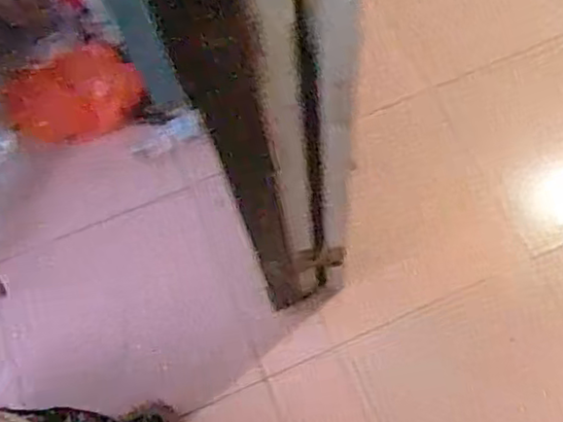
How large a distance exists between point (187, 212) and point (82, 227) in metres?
0.246

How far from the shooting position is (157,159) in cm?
159.4

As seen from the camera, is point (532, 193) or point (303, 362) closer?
point (303, 362)

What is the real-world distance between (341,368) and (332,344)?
2.79 inches

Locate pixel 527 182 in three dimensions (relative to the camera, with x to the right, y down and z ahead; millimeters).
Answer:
(662, -77, 1714)

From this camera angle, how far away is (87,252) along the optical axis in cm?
154.4

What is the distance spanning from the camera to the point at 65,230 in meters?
1.538

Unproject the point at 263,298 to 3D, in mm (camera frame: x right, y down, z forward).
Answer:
(-44, 211, 1554)

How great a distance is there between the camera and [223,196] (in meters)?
1.602

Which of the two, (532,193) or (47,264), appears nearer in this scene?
(47,264)

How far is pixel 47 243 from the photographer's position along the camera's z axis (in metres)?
1.523

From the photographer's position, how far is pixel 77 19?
162.8 centimetres

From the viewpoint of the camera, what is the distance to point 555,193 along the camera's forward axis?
1.631 m

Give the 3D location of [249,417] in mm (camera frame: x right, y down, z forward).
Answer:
(-75, 485, 1523)

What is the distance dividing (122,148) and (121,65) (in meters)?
0.204

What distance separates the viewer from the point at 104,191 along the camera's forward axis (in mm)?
1572

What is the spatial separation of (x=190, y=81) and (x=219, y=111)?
0.100 metres

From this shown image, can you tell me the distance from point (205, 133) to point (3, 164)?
0.463 metres

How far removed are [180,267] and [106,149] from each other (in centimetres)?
33.8

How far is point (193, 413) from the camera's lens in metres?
1.480
